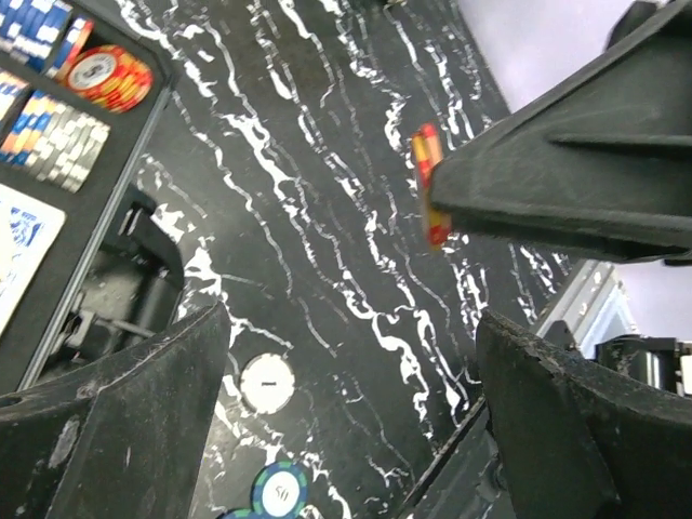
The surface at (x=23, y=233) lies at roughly 20.6cm from the camera.
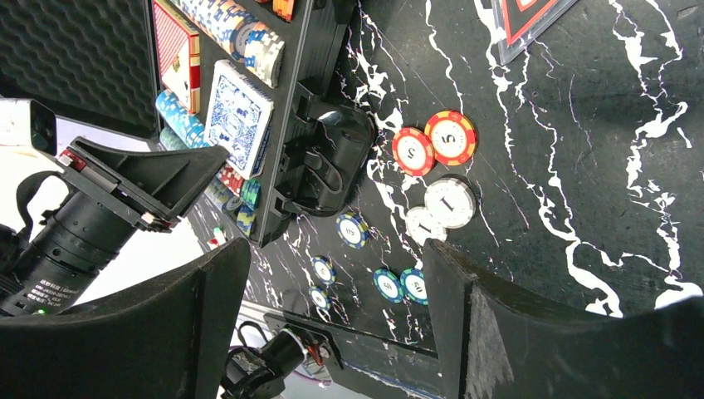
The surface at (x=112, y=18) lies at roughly 39.2cm from the camera.
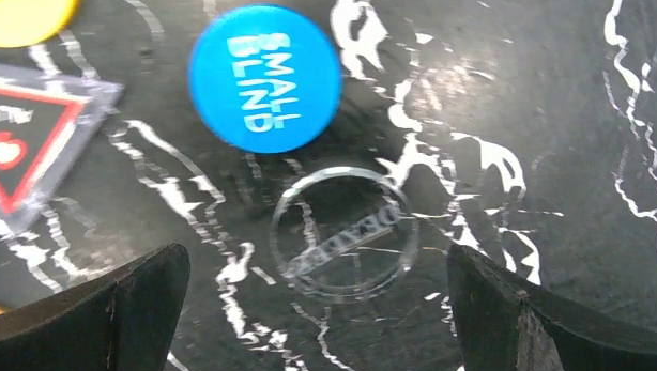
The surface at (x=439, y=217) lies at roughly 18.8cm from the camera.
